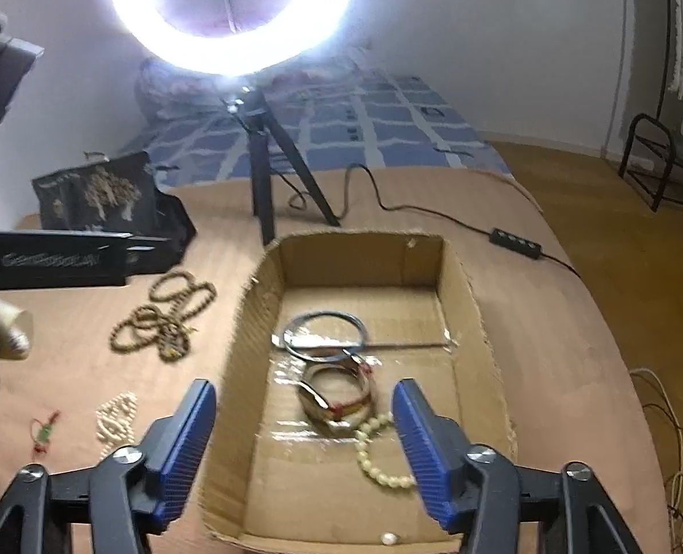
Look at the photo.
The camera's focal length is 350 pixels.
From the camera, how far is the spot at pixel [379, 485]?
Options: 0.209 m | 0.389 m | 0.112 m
0.209 m
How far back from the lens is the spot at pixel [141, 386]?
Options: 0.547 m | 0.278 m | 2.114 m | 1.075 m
0.278 m
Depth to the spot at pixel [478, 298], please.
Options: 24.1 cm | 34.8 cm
34.8 cm
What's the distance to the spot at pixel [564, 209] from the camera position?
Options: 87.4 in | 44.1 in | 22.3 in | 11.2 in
44.1 in
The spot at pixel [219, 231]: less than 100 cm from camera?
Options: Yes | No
Yes
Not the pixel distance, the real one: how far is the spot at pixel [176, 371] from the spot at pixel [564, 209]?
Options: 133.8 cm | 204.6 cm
133.8 cm
